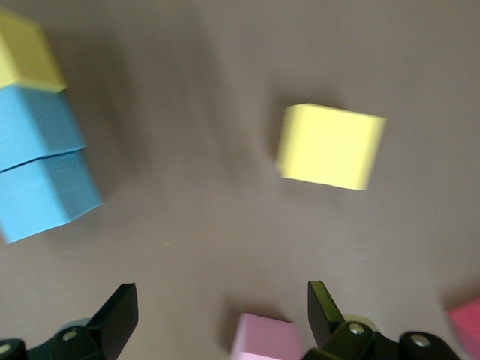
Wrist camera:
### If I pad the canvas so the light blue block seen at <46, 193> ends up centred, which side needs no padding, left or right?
Right

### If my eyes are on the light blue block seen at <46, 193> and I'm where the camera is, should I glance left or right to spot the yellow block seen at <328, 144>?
Right

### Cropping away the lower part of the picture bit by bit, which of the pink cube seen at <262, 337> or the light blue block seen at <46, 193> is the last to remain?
The light blue block

